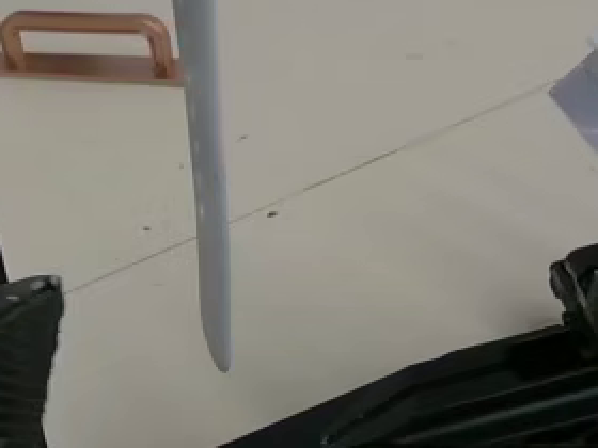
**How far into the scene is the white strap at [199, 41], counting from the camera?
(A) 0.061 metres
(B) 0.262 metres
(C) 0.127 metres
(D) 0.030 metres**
(C) 0.127 metres

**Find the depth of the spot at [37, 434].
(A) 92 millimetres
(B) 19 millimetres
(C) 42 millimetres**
(A) 92 millimetres

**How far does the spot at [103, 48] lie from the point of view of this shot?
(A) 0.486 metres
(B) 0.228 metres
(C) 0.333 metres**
(A) 0.486 metres

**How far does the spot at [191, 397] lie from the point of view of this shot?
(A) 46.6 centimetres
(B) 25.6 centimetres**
(B) 25.6 centimetres

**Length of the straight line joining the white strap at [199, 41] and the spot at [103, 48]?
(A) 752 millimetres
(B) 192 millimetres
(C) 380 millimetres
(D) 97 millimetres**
(C) 380 millimetres

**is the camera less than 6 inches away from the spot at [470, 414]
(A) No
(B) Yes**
(A) No

